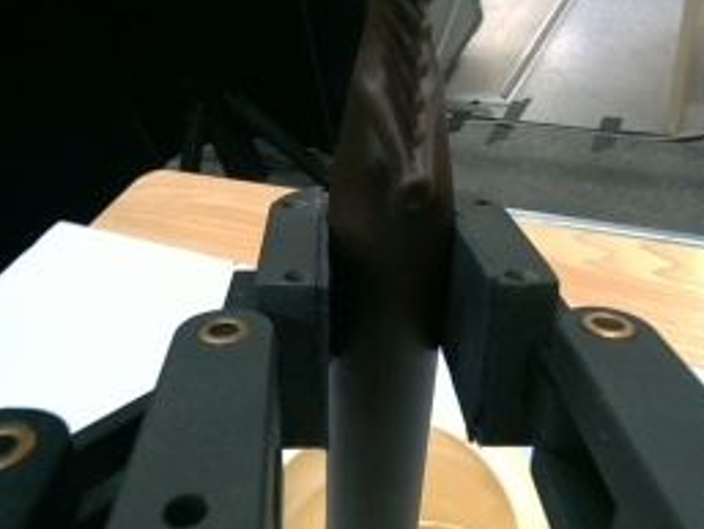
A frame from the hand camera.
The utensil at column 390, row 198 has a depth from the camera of 3 inches.
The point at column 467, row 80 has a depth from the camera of 69 inches.
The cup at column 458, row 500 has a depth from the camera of 9 inches.
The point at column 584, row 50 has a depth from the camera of 68 inches.
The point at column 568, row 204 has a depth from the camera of 53 inches.
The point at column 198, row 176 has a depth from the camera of 21 inches.
